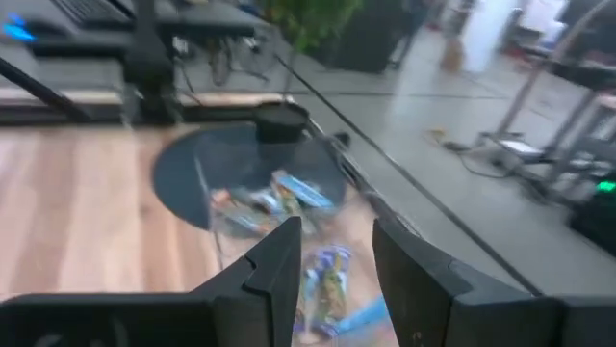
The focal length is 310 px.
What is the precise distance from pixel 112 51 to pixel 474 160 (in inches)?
122.73

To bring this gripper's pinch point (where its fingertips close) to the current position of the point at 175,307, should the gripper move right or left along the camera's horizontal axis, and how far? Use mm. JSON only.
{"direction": "left", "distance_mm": 26}

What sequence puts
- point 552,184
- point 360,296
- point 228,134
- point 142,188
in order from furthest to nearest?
point 552,184, point 228,134, point 142,188, point 360,296

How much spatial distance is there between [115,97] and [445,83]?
200.52 inches

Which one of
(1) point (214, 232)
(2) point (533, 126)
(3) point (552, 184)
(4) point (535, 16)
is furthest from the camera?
(4) point (535, 16)

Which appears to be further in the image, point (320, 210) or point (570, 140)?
point (570, 140)

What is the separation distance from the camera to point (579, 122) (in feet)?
9.06

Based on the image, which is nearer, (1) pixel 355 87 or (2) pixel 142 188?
(2) pixel 142 188

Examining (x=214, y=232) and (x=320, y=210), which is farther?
(x=320, y=210)

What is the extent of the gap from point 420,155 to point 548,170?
1.28 metres

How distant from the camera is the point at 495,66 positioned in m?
4.49

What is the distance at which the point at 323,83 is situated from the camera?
4.02m

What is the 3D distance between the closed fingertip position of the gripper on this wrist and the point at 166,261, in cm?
38.6

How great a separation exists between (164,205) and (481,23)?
17.267 ft

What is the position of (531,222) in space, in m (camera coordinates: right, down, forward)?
(1.758, 0.364, 2.446)

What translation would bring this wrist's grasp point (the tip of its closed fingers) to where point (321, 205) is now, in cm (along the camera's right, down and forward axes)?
(1.3, 3.6, 46.1)

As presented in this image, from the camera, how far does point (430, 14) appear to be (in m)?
4.87

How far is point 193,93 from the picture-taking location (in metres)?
0.81

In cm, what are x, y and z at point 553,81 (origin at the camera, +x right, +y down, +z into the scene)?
(234.6, -90.4, 296.6)

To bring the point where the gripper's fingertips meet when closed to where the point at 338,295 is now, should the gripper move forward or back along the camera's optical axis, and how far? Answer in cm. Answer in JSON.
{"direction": "forward", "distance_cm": 30.4}

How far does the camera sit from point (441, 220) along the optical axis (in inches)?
89.32

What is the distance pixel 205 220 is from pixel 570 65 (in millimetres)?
3213

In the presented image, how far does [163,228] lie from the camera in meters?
0.47

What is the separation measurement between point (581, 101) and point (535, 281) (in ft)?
5.90

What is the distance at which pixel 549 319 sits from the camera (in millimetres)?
38

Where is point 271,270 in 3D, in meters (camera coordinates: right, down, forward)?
(-0.008, 0.020, 0.068)

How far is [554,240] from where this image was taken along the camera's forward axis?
2306 mm
